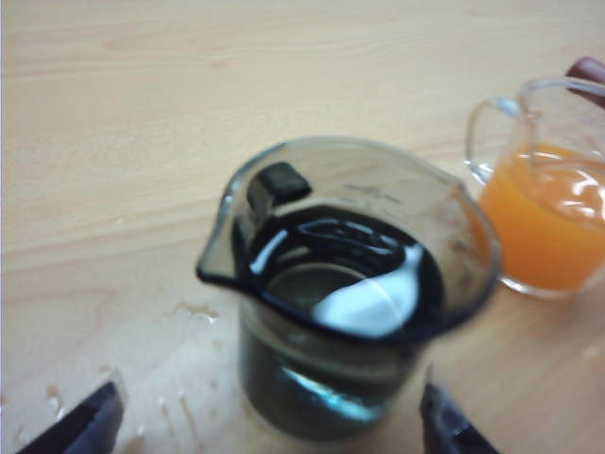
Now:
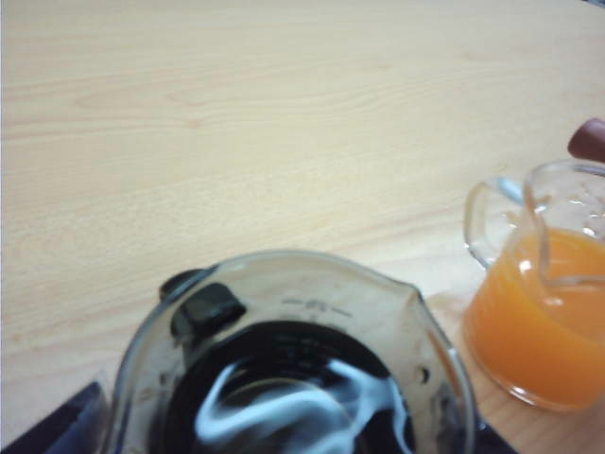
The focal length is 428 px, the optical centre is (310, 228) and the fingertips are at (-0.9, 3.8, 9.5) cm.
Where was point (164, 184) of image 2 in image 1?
[192, 114]
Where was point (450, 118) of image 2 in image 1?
[454, 66]
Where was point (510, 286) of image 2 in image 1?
[506, 184]
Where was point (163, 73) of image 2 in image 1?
[183, 20]
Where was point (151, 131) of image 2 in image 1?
[178, 70]
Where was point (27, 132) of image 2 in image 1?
[65, 68]
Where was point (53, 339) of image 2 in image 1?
[109, 230]
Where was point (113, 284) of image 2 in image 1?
[156, 191]
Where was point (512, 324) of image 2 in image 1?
[507, 219]
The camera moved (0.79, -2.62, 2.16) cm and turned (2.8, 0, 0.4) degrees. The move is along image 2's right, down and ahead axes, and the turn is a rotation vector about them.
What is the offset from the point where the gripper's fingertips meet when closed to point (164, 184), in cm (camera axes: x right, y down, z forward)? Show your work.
In image 1: (192, 114)
Lens distortion: small
Corrected for the turn = (192, 114) rotated by (-2.8, 0, -0.4) degrees = (193, 137)
Disparity in y = 137 - 184 = -47 px
Pixels from centre = 137 - 228 = -91 px
Depth = (focal length × move down - pixels from centre × move ahead) / disparity = (428 × (-2.62) - (-91) × 2.16) / (-47) = (-1121.36 - (-196.56)) / (-47) = -924.8 / (-47) = 19.7 cm
Right of the camera = (x - centre x) × depth / focal length = (164 - 310) × 19.7 / 428 = -6.7 cm
Down from the camera = (y - centre y) × depth / focal length = (184 - 228) × 19.7 / 428 = -2.0 cm
From the fingertips = (right, down, depth) - fingertips = (-6.7, -2.0, 19.7) - (-0.9, 3.8, 9.5) = (-5.8, -5.8, 10.2) cm
Would closing now pinch that exact spot? no
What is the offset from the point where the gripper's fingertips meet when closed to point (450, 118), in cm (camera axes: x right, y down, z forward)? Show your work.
In image 1: (454, 66)
Lens distortion: small
Corrected for the turn = (454, 66) rotated by (-2.8, 0, -0.4) degrees = (451, 89)
Disparity in y = 89 - 118 = -29 px
Pixels from centre = 89 - 228 = -139 px
Depth = (focal length × move down - pixels from centre × move ahead) / disparity = (428 × (-2.62) - (-139) × 2.16) / (-29) = (-1121.36 - (-300.24)) / (-29) = -821.12 / (-29) = 28.3 cm
Right of the camera = (x - centre x) × depth / focal length = (450 - 310) × 28.3 / 428 = 9.3 cm
Down from the camera = (y - centre y) × depth / focal length = (118 - 228) × 28.3 / 428 = -7.3 cm
From the fingertips = (right, down, depth) - fingertips = (9.3, -7.3, 28.3) - (-0.9, 3.8, 9.5) = (10.2, -11.1, 18.8) cm
Would closing now pinch that exact spot? no
